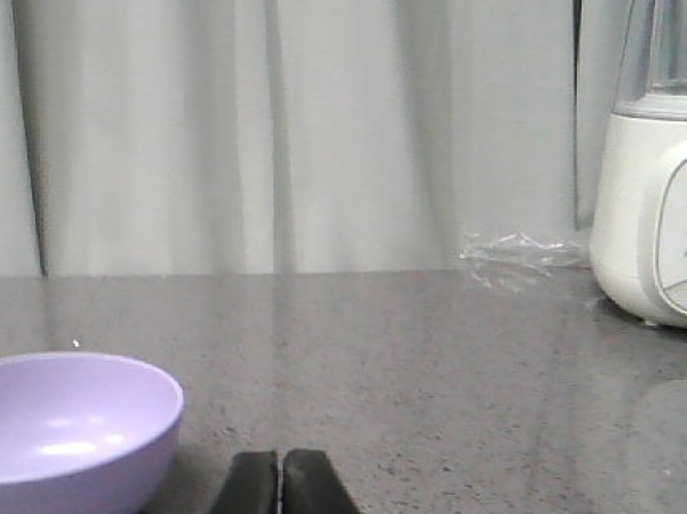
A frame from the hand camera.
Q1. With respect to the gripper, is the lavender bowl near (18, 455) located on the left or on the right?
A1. Left.

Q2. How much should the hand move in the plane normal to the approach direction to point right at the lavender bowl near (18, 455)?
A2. Left: 5.1 in / down: 5.5 in.

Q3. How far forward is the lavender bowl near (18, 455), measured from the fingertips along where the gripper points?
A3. 9.7 in.

